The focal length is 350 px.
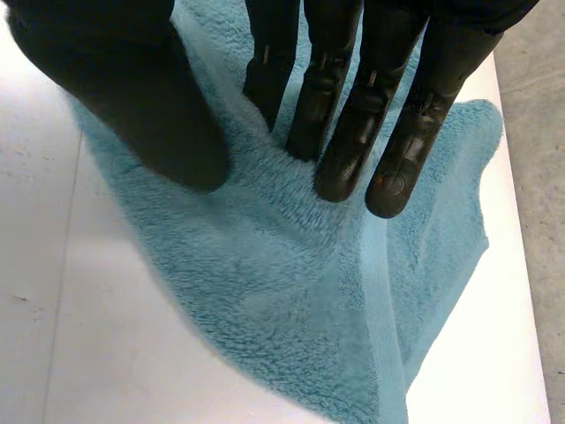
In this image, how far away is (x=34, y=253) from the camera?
112mm

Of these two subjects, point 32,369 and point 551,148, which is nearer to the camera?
point 32,369

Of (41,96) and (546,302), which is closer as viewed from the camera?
(41,96)

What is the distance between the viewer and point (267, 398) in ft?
0.515

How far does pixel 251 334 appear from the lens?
15.5 cm

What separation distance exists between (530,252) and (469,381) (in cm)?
26.8

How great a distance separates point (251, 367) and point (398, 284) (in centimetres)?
11.8

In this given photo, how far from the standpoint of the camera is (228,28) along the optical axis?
0.170 meters

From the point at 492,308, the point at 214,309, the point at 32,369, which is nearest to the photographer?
the point at 32,369

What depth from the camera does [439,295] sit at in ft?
0.860

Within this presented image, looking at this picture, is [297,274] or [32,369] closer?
[32,369]

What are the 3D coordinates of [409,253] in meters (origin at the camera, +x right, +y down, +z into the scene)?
(0.089, 0.030, 0.239)

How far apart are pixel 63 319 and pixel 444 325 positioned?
26.3 cm

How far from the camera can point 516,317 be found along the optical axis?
0.405 metres

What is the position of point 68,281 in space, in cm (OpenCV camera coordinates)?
(-7.1, 2.4, 11.7)

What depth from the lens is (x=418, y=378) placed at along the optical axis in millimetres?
239

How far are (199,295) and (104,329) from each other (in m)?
0.037

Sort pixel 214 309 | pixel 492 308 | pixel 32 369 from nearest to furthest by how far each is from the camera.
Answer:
pixel 32 369 → pixel 214 309 → pixel 492 308

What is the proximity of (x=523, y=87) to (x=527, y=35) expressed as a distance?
0.079m

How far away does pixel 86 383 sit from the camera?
0.375 ft

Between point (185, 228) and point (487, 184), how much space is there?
1.315 ft

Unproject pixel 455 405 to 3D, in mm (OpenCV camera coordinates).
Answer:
(136, 152, 267)

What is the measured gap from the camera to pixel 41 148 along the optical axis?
11.8cm
